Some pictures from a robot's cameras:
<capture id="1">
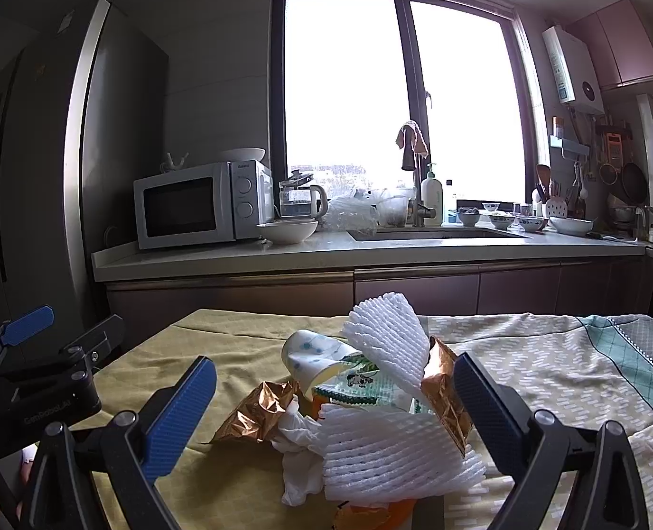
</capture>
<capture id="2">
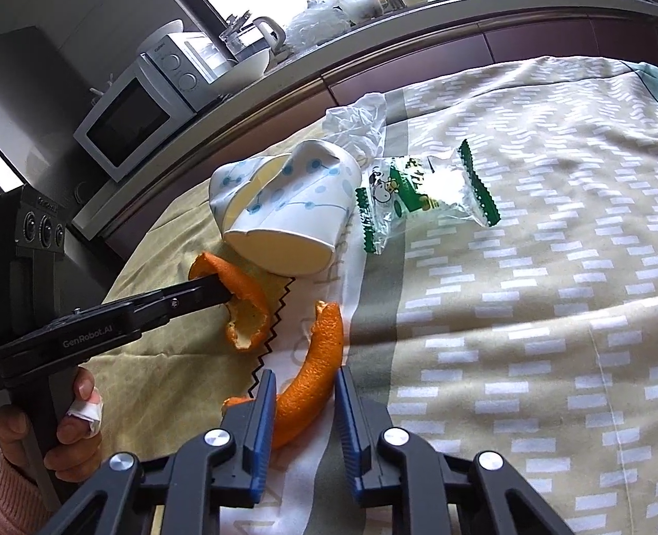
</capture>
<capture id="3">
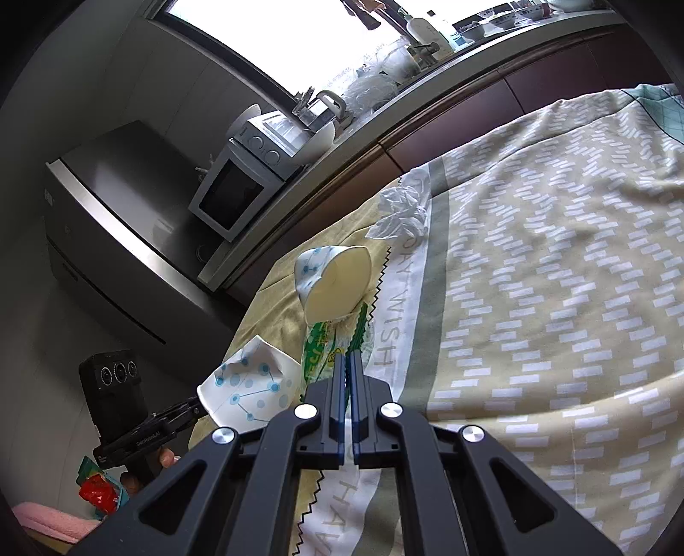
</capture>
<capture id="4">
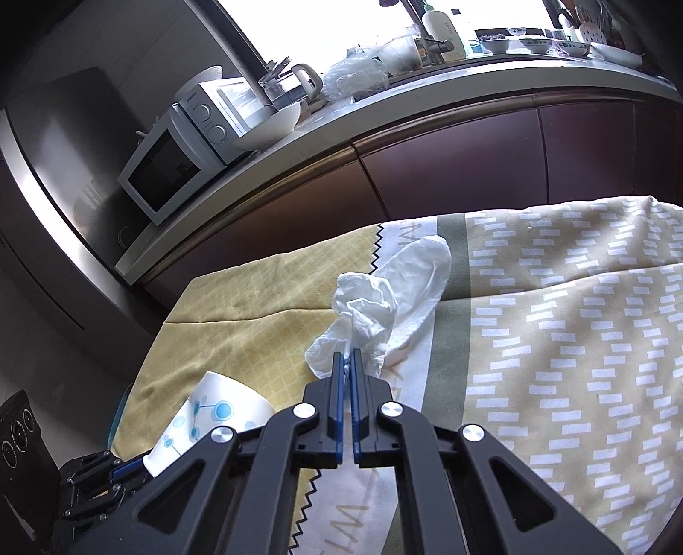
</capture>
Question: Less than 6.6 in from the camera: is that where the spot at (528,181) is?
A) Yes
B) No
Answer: B

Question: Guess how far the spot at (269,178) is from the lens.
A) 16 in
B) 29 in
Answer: A

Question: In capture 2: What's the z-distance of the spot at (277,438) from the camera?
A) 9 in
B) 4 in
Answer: B

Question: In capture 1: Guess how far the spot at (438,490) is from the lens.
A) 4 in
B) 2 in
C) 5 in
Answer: C

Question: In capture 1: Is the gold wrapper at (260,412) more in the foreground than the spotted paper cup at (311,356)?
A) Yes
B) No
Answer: A

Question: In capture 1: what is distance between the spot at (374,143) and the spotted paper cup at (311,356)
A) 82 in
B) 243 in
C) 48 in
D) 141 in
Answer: C

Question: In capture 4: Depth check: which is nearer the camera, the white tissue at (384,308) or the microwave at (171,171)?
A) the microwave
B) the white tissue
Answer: B

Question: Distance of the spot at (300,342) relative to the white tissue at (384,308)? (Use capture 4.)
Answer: 3 in

